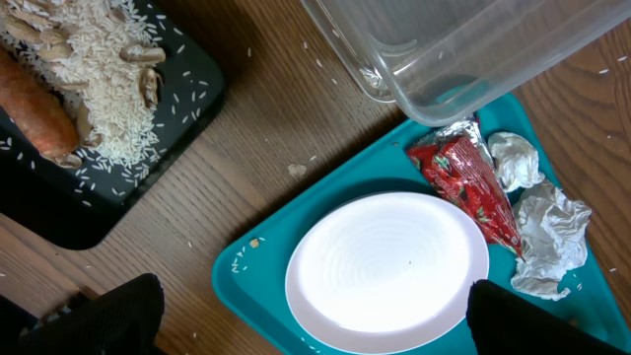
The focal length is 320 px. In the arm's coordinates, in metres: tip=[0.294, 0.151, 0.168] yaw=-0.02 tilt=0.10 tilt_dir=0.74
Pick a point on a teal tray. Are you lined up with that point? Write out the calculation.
Teal tray: at (380, 171)
Where the gripper would land: (300, 136)
Error right in the image ≈ 0.067 m
Error up in the image ≈ -0.029 m
Image right, in the arm's axes = (cos(yaw), sin(yaw)) = (cos(-0.02), sin(-0.02)) = (1.000, -0.020)
Image up, in the arm's axes = (-sin(yaw), cos(yaw)) = (0.020, 1.000)
Move = error right × image right + error up × image up = 0.067 × (1.000, -0.020) + (-0.029) × (0.020, 1.000) = (0.066, -0.030) m
New position = tip + move = (0.294, 0.151) + (0.066, -0.030) = (0.360, 0.121) m
Length of the move = √(0.066² + (-0.030)²) = 0.072 m
Lined up (within 0.02 m)? 0.072 ≥ 0.02, so no
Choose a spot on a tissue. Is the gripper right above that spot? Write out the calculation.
Tissue: at (550, 217)
Where the gripper would land: (300, 136)
Error right in the image ≈ 0.198 m
Error up in the image ≈ -0.057 m
Image right, in the arm's axes = (cos(yaw), sin(yaw)) = (cos(-0.02), sin(-0.02)) = (1.000, -0.020)
Image up, in the arm's axes = (-sin(yaw), cos(yaw)) = (0.020, 1.000)
Move = error right × image right + error up × image up = 0.198 × (1.000, -0.020) + (-0.057) × (0.020, 1.000) = (0.197, -0.061) m
New position = tip + move = (0.294, 0.151) + (0.197, -0.061) = (0.491, 0.090) m
Length of the move = √(0.197² + (-0.061)²) = 0.206 m
Lined up (within 0.02 m)? 0.206 ≥ 0.02, so no
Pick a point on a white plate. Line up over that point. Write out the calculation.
White plate: at (388, 261)
Where the gripper would land: (300, 136)
Error right in the image ≈ 0.081 m
Error up in the image ≈ -0.119 m
Image right, in the arm's axes = (cos(yaw), sin(yaw)) = (cos(-0.02), sin(-0.02)) = (1.000, -0.020)
Image up, in the arm's axes = (-sin(yaw), cos(yaw)) = (0.020, 1.000)
Move = error right × image right + error up × image up = 0.081 × (1.000, -0.020) + (-0.119) × (0.020, 1.000) = (0.079, -0.121) m
New position = tip + move = (0.294, 0.151) + (0.079, -0.121) = (0.373, 0.030) m
Length of the move = √(0.079² + (-0.121)²) = 0.145 m
Lined up before moving (within 0.02 m)? 0.145 ≥ 0.02, so no
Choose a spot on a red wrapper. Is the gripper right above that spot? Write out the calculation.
Red wrapper: at (446, 156)
Where the gripper would land: (300, 136)
Error right in the image ≈ 0.109 m
Error up in the image ≈ -0.008 m
Image right, in the arm's axes = (cos(yaw), sin(yaw)) = (cos(-0.02), sin(-0.02)) = (1.000, -0.020)
Image up, in the arm's axes = (-sin(yaw), cos(yaw)) = (0.020, 1.000)
Move = error right × image right + error up × image up = 0.109 × (1.000, -0.020) + (-0.008) × (0.020, 1.000) = (0.109, -0.010) m
New position = tip + move = (0.294, 0.151) + (0.109, -0.010) = (0.403, 0.141) m
Length of the move = √(0.109² + (-0.010)²) = 0.109 m
Lined up (within 0.02 m)? 0.109 ≥ 0.02, so no
